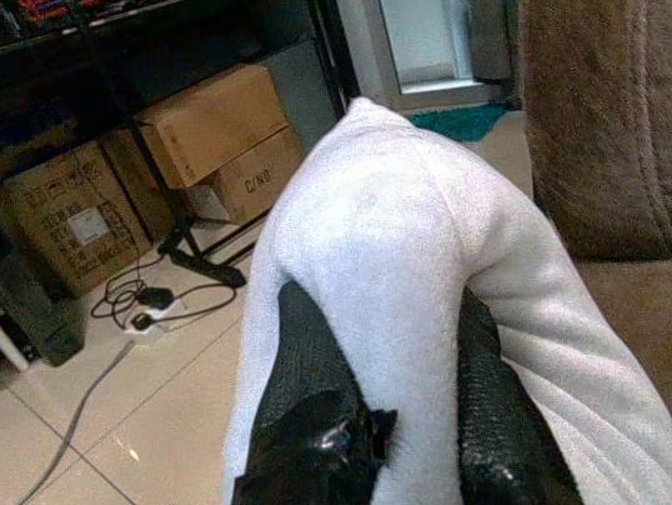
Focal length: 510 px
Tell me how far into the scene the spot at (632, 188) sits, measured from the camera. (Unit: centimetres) 33.6
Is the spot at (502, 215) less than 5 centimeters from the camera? No
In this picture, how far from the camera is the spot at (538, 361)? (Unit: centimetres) 11.1
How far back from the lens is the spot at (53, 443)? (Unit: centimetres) 98.9
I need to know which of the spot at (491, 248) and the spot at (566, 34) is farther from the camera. spot at (566, 34)
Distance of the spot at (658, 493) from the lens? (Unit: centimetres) 10.2
